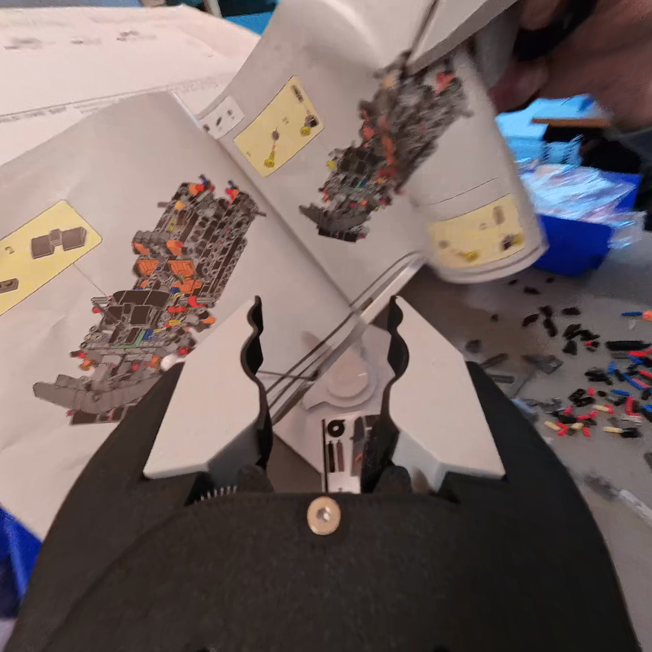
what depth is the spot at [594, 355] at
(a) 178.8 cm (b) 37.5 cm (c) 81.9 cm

(b) 37.5 cm

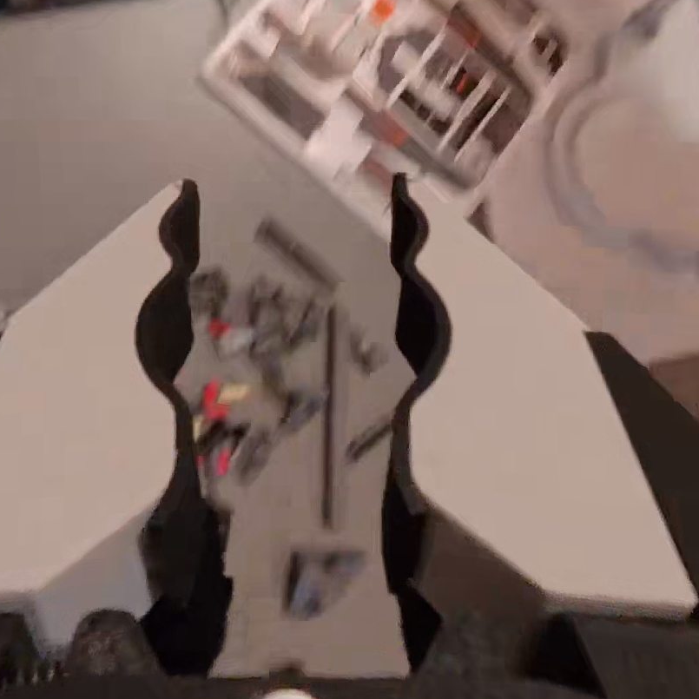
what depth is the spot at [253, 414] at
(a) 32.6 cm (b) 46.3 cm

(a) 32.6 cm

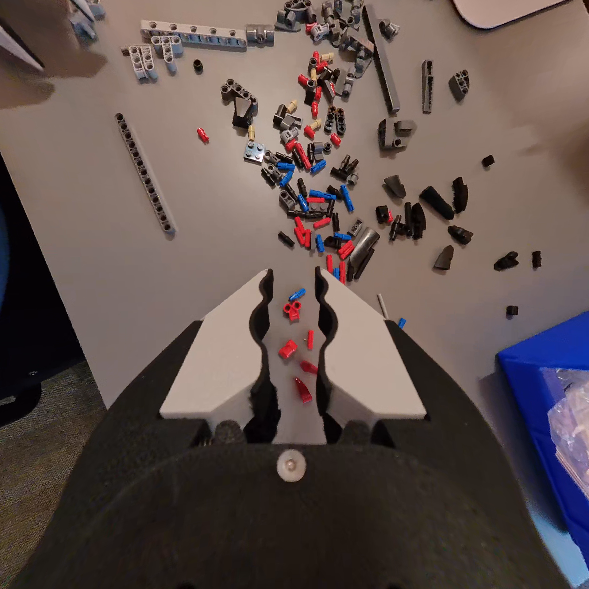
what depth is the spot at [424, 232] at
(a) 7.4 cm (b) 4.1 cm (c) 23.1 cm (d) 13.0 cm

(c) 23.1 cm

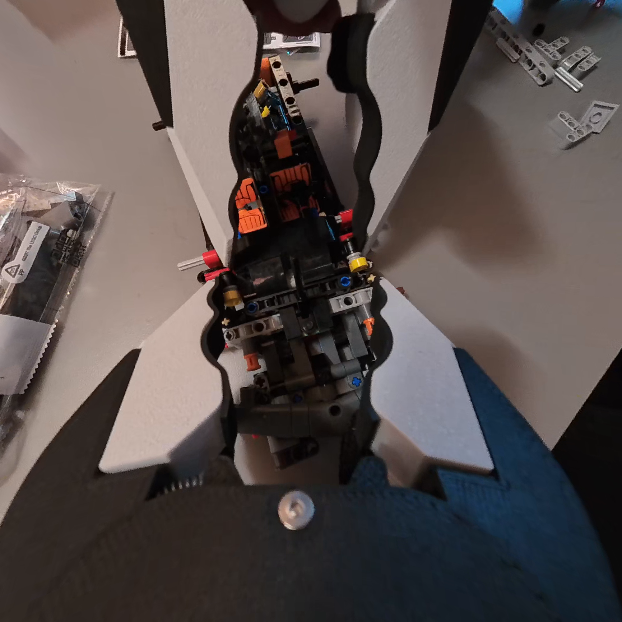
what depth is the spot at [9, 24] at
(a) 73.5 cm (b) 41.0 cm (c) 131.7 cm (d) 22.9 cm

(d) 22.9 cm

